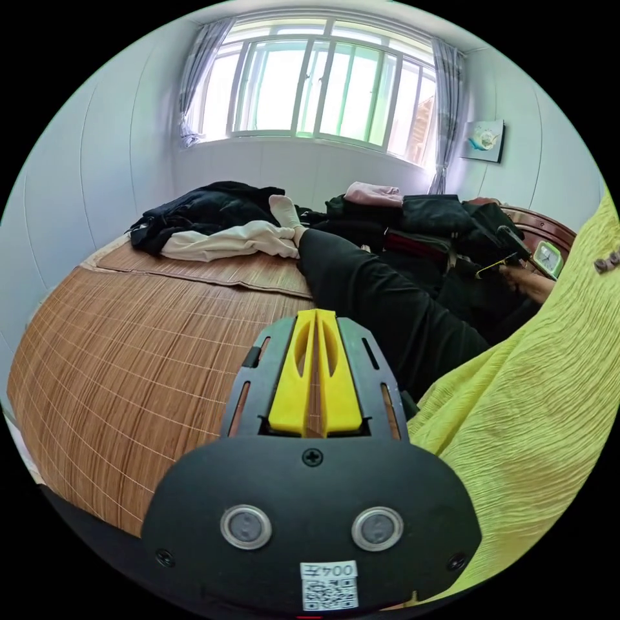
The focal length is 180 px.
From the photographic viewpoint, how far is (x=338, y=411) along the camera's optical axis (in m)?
0.07

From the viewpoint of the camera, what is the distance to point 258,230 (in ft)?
2.01

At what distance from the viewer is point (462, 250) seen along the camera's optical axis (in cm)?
70.1

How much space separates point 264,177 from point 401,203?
5.325 feet

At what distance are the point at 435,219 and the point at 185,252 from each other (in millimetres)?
1142

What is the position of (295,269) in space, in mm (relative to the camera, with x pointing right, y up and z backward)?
(-60, 157, -609)

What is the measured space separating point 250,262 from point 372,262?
412mm

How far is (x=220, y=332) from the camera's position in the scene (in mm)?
382

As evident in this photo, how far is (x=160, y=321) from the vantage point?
36.3cm

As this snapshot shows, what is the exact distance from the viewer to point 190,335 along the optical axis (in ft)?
1.18

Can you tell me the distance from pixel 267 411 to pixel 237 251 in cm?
66.5

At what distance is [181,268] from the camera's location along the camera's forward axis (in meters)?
0.53

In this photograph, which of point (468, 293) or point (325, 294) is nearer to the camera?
point (325, 294)

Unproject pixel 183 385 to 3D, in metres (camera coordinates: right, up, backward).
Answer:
(-0.245, -0.132, -0.278)

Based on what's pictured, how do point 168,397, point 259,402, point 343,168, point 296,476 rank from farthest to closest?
point 343,168 → point 168,397 → point 259,402 → point 296,476

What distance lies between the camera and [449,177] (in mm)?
1262

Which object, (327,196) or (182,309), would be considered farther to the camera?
(327,196)

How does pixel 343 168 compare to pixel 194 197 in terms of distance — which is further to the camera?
pixel 343 168

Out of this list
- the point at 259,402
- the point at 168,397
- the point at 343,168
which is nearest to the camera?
the point at 259,402

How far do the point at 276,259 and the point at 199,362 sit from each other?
45.2 centimetres

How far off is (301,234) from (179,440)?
0.69m

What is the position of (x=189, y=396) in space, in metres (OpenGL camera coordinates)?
(-0.224, -0.147, -0.267)

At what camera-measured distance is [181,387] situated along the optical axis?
27.4cm
